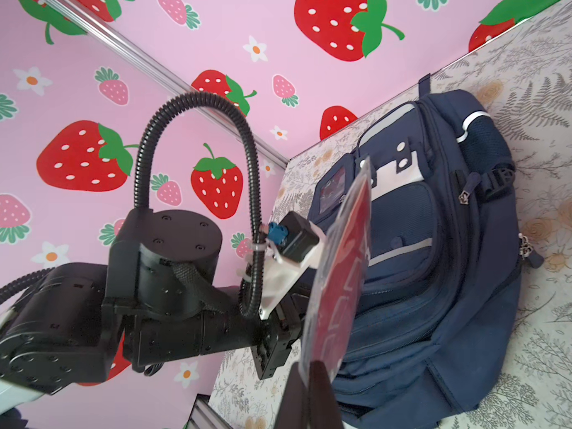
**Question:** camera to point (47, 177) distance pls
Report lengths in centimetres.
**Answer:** 68.5

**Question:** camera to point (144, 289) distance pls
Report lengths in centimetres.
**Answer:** 21.1

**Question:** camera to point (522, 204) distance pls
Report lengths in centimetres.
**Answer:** 30.8

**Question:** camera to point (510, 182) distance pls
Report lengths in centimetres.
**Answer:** 28.1

